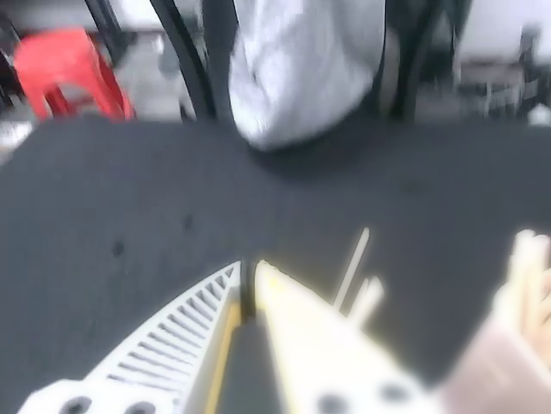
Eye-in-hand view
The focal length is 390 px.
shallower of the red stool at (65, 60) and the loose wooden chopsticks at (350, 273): the loose wooden chopsticks
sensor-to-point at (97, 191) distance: 477 mm
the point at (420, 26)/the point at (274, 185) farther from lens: the point at (420, 26)
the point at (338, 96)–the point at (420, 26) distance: 248 mm
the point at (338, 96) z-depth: 486 mm
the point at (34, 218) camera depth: 457 mm
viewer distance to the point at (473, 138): 479 mm
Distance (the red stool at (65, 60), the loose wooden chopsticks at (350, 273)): 1623 mm
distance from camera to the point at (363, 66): 503 mm
